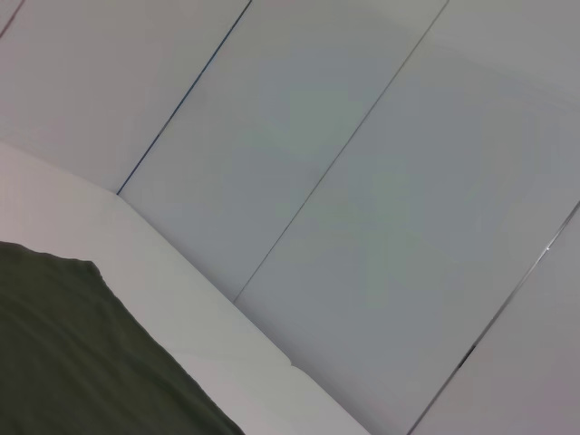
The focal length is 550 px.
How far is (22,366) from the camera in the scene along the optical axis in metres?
0.417

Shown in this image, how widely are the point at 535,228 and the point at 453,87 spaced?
0.946ft

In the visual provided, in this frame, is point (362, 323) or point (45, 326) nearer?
point (45, 326)

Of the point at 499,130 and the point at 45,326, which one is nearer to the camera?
the point at 45,326

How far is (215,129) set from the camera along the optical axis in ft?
3.883

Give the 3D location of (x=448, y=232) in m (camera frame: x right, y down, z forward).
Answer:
(0.274, 0.018, 0.925)

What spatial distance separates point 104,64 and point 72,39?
0.080m

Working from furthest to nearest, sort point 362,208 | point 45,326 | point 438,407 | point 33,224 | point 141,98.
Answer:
point 141,98
point 362,208
point 438,407
point 33,224
point 45,326

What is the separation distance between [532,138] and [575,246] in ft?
0.616

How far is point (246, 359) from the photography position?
785mm

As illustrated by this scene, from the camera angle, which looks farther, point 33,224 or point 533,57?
point 533,57

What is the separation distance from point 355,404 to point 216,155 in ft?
1.878

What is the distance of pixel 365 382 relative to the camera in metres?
0.921

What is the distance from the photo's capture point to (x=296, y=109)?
1.110 m

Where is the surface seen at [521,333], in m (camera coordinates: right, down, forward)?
(0.358, 0.168, 0.840)

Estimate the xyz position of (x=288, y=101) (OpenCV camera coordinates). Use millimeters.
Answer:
(9, -245, 1122)

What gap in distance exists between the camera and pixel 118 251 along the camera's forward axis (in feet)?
2.820

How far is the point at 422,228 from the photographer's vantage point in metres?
0.945

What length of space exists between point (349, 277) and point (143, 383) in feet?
1.733

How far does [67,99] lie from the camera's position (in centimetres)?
104.1

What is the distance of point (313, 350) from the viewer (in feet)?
3.194

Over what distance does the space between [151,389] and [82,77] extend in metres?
0.722

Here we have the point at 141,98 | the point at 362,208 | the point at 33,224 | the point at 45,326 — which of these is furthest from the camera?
the point at 141,98
